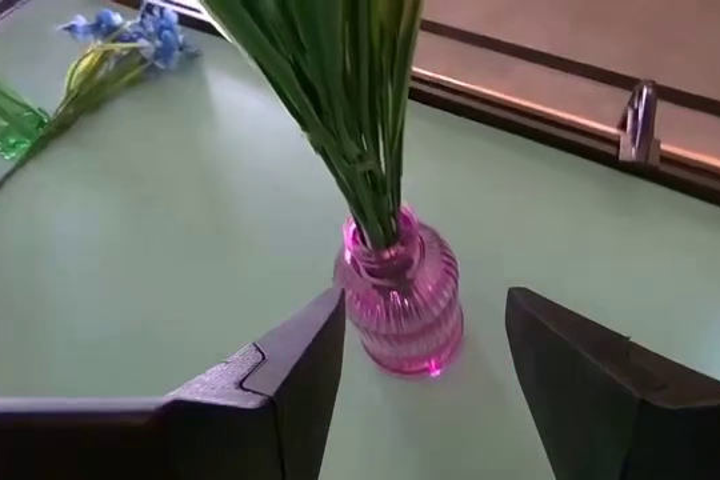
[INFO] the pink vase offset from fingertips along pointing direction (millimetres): 66
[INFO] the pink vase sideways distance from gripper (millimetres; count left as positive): 9
